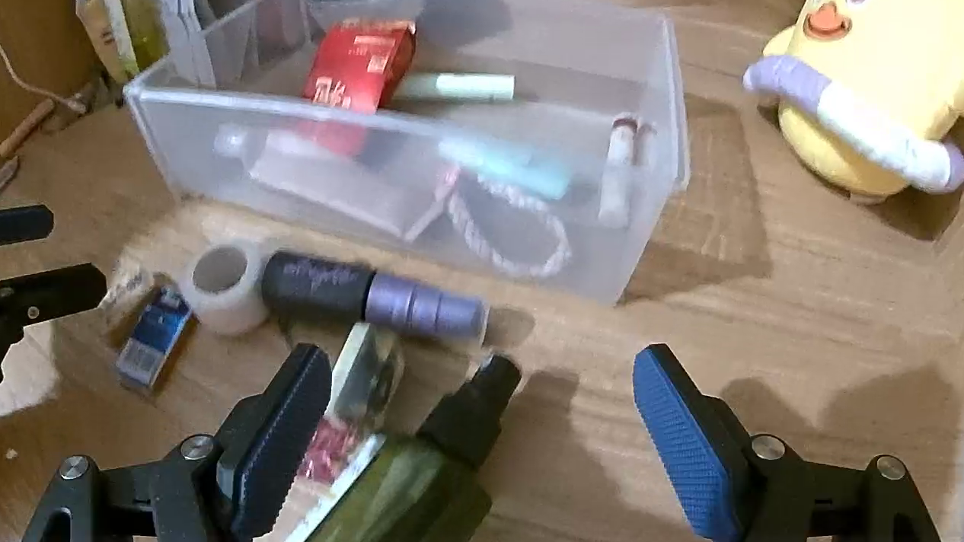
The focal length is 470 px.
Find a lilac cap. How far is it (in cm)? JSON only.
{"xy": [374, 298], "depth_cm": 17.0}
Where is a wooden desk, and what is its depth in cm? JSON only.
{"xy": [754, 336], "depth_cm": 18.0}
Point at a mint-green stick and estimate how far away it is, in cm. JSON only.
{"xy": [465, 86], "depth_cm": 28.8}
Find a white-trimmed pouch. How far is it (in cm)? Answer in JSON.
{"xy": [342, 184], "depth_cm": 19.2}
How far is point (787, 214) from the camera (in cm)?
23.4
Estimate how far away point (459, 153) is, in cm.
15.8
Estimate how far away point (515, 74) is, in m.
0.300
